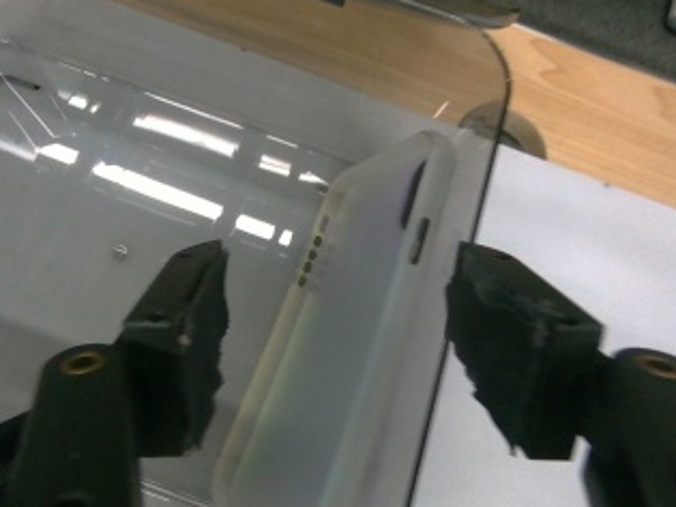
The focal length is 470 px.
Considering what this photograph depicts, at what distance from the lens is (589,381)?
7.5 centimetres

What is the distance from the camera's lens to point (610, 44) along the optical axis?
1.101m

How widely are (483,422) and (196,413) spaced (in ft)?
0.546

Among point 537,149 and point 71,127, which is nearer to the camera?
point 71,127

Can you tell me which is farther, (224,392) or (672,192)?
(672,192)

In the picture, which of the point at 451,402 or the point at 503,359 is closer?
the point at 503,359

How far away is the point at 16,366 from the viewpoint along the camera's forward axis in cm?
18.0

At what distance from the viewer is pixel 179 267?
0.088m

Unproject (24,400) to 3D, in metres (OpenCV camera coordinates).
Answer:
(-0.128, 0.060, 0.178)

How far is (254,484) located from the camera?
185mm

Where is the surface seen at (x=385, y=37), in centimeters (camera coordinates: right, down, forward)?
(2.5, -11.7, 25.5)

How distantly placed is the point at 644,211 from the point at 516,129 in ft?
0.255

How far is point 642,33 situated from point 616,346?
3.878 ft

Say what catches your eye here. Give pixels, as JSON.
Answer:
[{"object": "case", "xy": [353, 340]}]

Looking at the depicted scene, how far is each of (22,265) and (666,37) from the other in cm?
137.6

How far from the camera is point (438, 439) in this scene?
205 millimetres

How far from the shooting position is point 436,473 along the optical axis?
201 mm

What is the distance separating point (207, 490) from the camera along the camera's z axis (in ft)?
0.599
